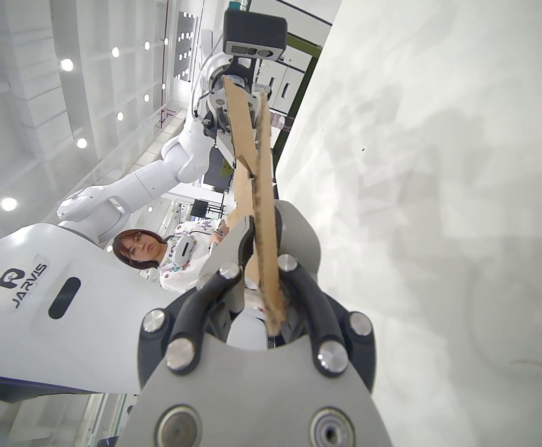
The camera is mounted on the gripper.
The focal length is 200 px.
Looking through the camera, the point at column 125, row 82 is about 443.5 centimeters away.
The distance between the lens and the point at column 208, row 328 is 6.8 centimeters.
The camera sees the point at column 349, row 295 at a depth of 25.8 centimeters.
